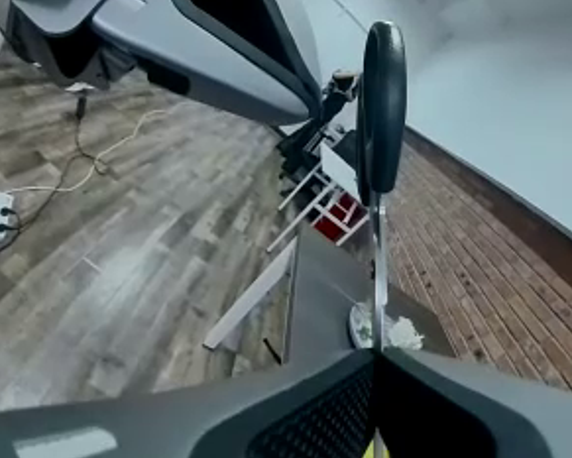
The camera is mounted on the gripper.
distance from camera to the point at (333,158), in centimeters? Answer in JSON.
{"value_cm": 253.7}
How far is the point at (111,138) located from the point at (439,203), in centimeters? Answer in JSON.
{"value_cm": 234.4}
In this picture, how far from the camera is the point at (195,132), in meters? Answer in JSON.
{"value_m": 3.012}
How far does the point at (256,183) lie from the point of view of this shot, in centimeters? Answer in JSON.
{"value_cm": 316.2}
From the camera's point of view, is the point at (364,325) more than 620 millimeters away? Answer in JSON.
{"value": true}
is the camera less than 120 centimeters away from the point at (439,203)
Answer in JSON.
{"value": false}
